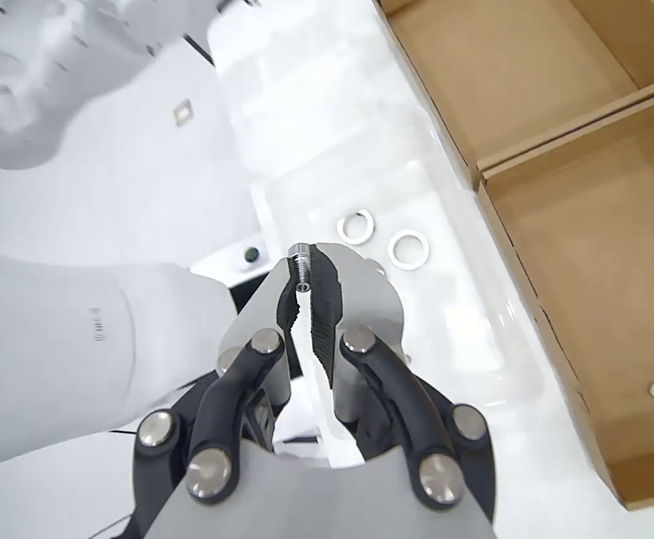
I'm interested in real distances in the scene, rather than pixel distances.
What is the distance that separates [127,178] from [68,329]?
6.415 feet

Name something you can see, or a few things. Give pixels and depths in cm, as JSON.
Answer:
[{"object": "threaded screw", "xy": [301, 265], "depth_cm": 12.6}]

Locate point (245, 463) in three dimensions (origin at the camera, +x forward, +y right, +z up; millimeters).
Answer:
(60, -17, -39)

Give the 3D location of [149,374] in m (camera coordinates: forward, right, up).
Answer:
(0.369, -0.218, -0.128)

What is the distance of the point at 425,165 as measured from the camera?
389mm

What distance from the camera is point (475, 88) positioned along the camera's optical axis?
37.2cm

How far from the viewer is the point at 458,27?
1.274 feet

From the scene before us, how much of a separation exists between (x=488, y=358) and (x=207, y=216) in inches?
57.50

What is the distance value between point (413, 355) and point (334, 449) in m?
0.165

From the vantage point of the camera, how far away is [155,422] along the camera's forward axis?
0.070 meters

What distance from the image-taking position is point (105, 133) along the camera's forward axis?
81.87 inches

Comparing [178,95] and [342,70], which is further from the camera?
[178,95]

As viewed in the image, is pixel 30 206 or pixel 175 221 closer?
pixel 175 221

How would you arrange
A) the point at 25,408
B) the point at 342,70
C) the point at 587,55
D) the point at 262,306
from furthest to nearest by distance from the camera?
the point at 342,70 → the point at 587,55 → the point at 25,408 → the point at 262,306

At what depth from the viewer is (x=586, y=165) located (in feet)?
1.040

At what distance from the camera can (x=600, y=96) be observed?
316 millimetres

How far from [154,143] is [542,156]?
2060 mm

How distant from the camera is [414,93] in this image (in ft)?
1.320
